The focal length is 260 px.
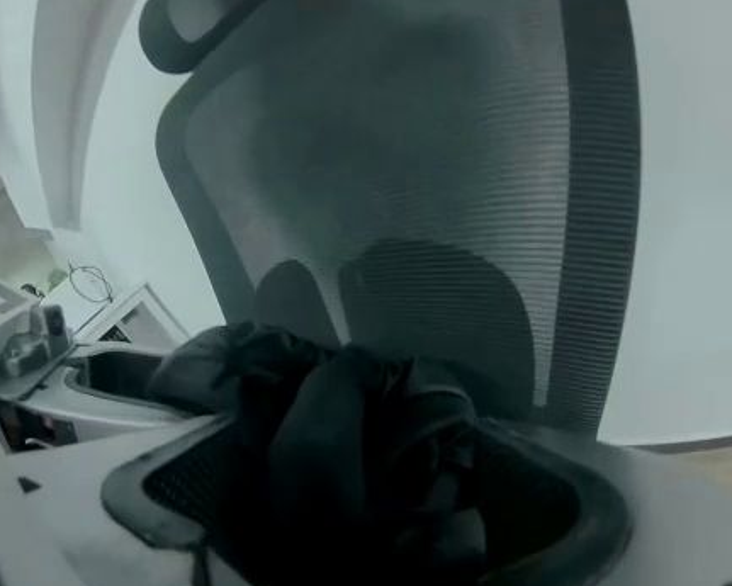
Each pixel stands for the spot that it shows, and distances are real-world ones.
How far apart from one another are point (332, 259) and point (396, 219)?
76mm

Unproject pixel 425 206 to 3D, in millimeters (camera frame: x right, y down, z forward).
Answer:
(44, -64, 181)

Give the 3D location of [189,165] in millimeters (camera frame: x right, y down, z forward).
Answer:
(-253, -183, 298)

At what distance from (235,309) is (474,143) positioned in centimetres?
34.7

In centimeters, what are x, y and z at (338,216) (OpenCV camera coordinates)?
(-2.5, -7.0, 22.7)

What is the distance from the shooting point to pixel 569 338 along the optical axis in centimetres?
14.8

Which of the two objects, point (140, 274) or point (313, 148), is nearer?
point (313, 148)

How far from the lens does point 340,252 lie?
234mm

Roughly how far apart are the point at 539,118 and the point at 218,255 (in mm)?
384

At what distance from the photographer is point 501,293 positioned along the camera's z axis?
0.168 m

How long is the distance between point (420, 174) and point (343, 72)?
109mm

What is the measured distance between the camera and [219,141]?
0.260 metres

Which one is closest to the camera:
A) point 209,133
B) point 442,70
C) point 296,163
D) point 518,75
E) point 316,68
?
point 518,75

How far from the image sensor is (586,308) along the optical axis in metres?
0.133

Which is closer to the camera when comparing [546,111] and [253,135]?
[546,111]

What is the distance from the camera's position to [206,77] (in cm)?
22.3

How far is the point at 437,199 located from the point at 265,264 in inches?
8.56

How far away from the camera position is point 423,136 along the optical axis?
16.6 cm

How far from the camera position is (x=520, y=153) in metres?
0.138

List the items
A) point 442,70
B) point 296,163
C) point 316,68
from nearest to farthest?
point 442,70
point 316,68
point 296,163

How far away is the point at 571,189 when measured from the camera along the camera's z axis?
0.420 feet

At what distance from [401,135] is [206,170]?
276mm

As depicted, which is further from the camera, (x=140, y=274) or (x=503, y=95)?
(x=140, y=274)
